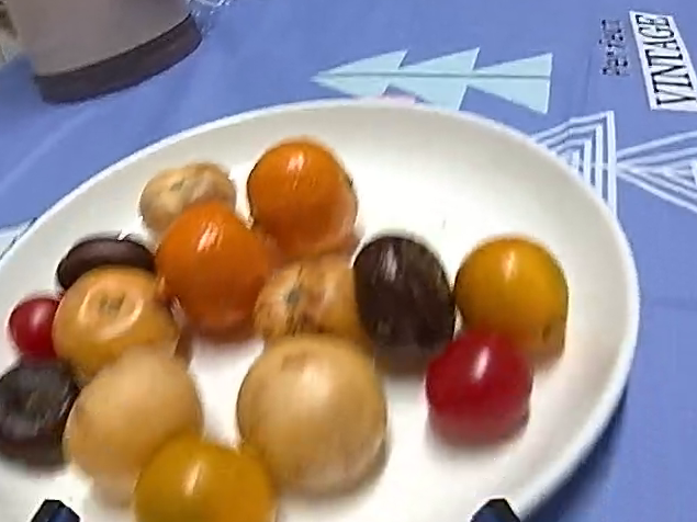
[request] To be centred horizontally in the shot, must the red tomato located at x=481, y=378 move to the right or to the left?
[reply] left
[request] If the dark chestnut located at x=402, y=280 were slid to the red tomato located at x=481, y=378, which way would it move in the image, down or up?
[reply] down
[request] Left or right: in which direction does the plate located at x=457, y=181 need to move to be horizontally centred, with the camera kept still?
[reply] left
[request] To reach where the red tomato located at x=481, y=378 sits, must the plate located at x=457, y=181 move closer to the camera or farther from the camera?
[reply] closer
